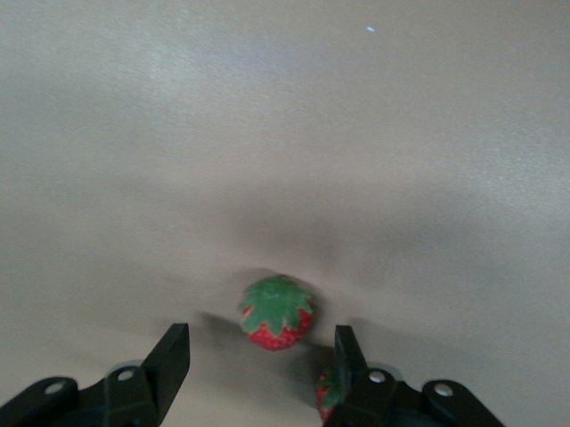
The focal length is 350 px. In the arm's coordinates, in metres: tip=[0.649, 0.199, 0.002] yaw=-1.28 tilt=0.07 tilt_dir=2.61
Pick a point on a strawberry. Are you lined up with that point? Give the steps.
Strawberry: at (276, 310)
Going straight down, the gripper lands at: (265, 333)
Error right in the picture ≈ 0.007 m
Error up in the picture ≈ 0.024 m
Picture right, in the arm's axes = (cos(yaw), sin(yaw)) = (cos(-1.28), sin(-1.28)) = (0.287, -0.958)
Picture up, in the arm's axes = (-sin(yaw), cos(yaw)) = (0.958, 0.287)
Move = error right × picture right + error up × picture up = 0.007 × (0.287, -0.958) + 0.024 × (0.958, 0.287) = (0.025, 0.000) m
New position = tip + move = (0.649, 0.199) + (0.025, 0.000) = (0.674, 0.199) m
Distance to move = √(0.025² + 0.000²) = 0.025 m
Lined up (within 0.02 m)? 0.025 ≥ 0.02, so no
